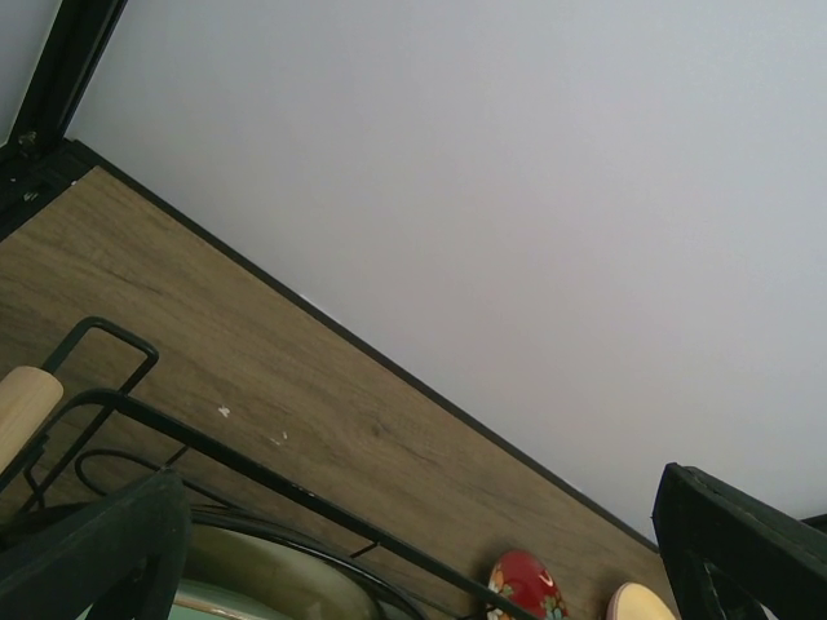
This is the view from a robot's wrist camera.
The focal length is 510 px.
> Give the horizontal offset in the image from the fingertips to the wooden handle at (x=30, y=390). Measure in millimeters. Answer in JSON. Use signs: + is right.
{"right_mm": -137}
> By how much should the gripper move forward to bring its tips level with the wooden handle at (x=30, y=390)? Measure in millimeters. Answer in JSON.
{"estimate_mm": 76}
